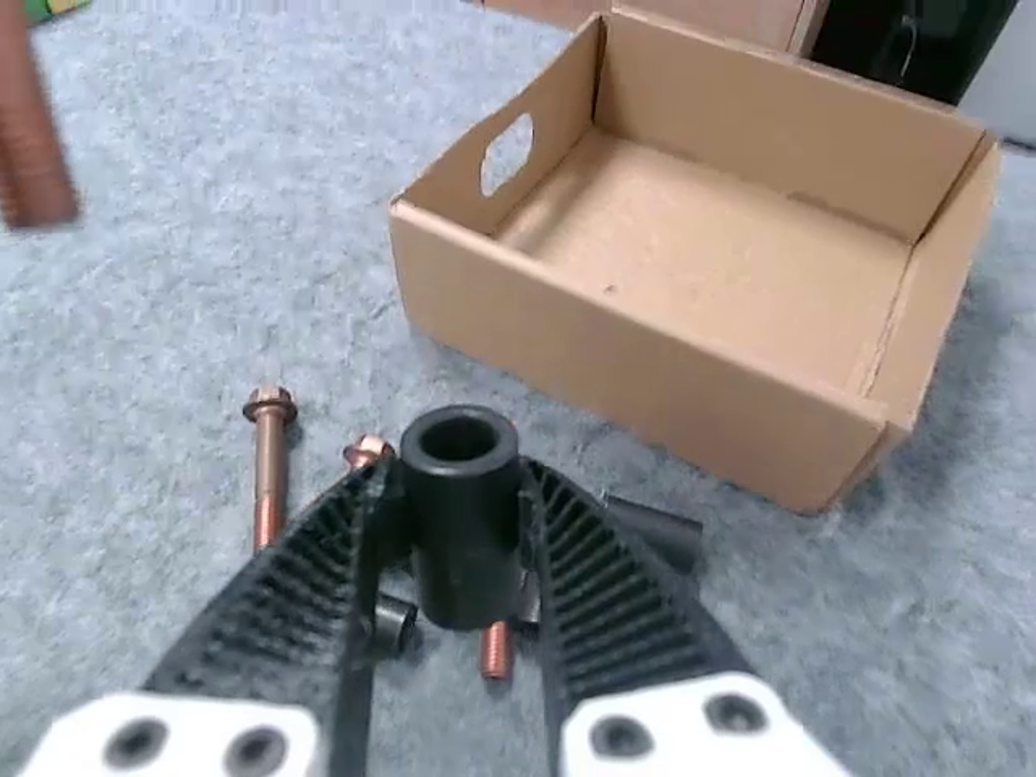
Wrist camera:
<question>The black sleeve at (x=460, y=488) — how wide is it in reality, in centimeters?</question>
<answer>~2 centimeters.</answer>
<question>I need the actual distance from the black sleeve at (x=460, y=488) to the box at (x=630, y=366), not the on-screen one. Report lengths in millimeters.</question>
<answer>~151 millimeters.</answer>
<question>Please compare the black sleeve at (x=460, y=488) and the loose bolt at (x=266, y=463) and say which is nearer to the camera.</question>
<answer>The black sleeve.</answer>
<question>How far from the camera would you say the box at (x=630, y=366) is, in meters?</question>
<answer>~0.26 meters.</answer>
